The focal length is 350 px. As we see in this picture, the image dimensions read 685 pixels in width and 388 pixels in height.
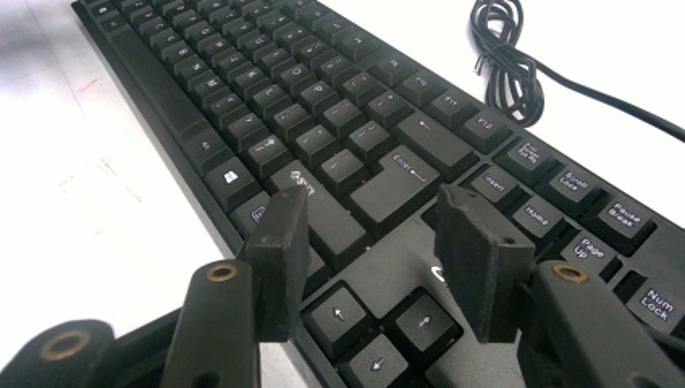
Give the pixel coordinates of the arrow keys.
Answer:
[377,361]

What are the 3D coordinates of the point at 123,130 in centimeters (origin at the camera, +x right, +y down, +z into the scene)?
(-12.2, -3.5, 19.5)

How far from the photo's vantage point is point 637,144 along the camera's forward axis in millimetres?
172

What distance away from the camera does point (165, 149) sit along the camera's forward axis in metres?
0.167

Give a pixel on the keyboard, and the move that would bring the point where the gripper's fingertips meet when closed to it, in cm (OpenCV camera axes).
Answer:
(267, 89), offset (-4.6, -5.8, 6.2)

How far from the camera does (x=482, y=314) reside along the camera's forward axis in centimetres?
7.5

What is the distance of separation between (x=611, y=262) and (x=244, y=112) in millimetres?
158

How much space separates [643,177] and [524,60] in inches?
3.07

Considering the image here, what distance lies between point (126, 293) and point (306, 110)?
0.110 metres

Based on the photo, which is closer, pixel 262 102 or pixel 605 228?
pixel 605 228

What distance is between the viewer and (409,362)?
4.18 inches

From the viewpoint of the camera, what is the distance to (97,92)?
215 millimetres

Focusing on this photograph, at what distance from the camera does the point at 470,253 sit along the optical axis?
0.079 meters

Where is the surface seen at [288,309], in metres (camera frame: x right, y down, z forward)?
(-0.011, 0.024, 0.074)

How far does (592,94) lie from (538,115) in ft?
0.090

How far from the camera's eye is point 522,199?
131 mm

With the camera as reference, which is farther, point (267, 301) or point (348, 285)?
point (348, 285)

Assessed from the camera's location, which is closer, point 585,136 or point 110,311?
point 110,311

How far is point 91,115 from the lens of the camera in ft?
0.667

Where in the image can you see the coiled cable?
(508, 73)
